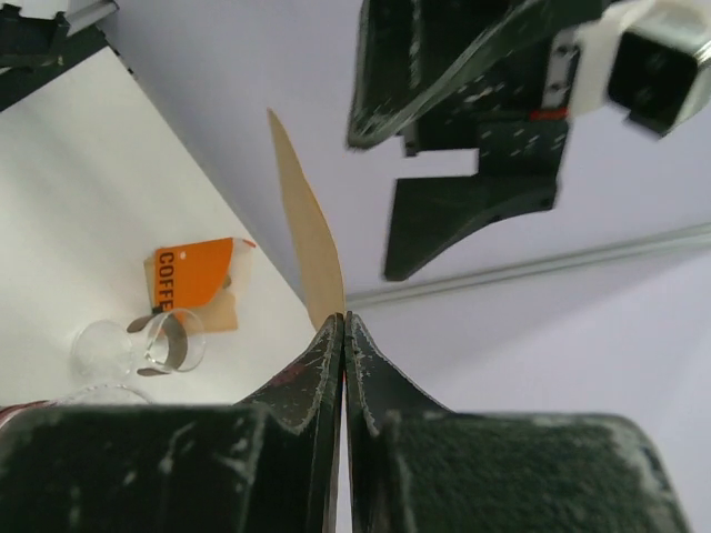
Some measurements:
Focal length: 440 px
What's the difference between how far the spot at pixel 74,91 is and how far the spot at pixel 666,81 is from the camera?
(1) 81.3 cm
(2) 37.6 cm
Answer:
(2)
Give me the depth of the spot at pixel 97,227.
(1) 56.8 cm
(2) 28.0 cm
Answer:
(1)
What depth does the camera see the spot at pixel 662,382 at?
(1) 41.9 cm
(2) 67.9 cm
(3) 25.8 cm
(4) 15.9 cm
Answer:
(2)
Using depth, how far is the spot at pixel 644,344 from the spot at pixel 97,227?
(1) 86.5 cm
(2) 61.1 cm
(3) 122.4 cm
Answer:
(1)
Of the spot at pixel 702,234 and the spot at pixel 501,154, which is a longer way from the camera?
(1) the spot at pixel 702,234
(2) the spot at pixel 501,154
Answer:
(1)
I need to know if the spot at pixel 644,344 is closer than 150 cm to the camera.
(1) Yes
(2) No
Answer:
(1)
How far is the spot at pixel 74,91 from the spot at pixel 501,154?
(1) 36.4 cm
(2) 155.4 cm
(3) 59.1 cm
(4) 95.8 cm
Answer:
(3)
